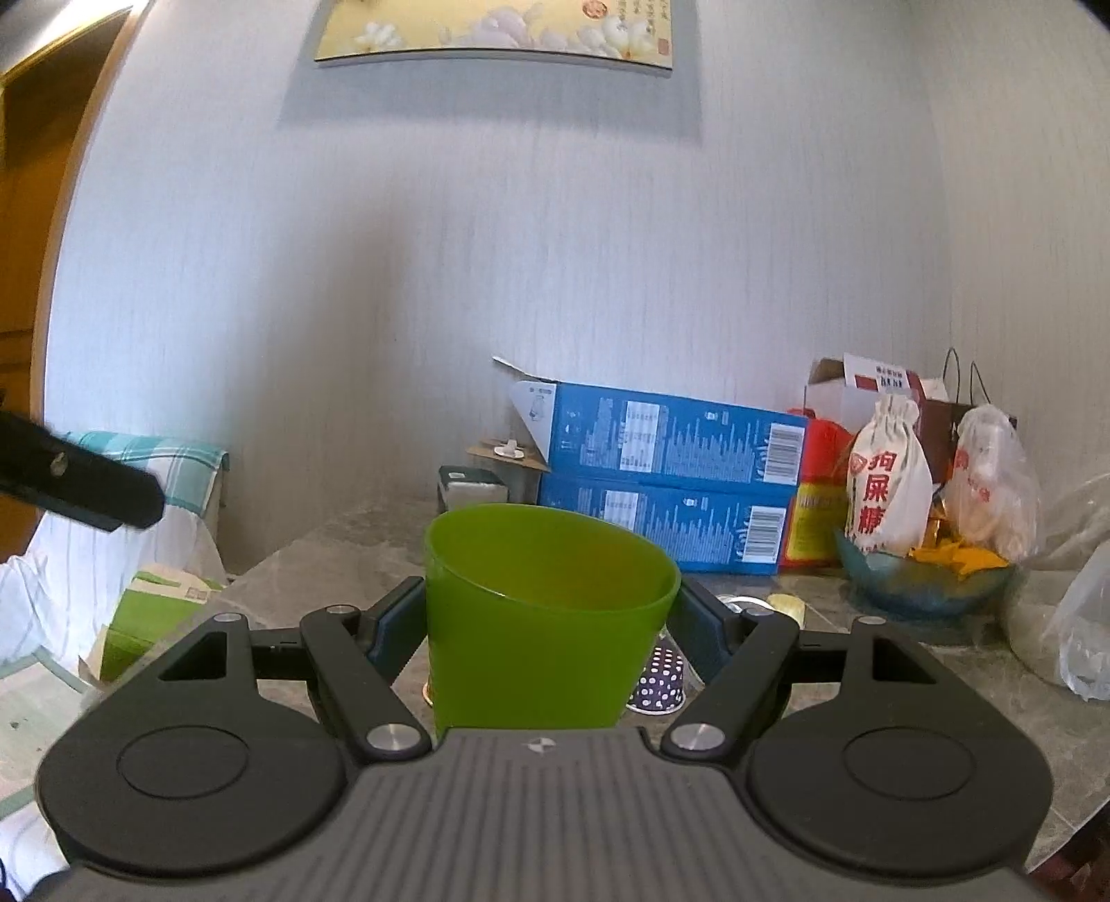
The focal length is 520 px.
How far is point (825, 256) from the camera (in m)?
0.82
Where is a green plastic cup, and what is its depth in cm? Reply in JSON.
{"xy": [542, 624], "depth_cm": 10.1}
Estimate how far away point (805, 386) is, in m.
0.85
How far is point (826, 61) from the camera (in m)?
0.76
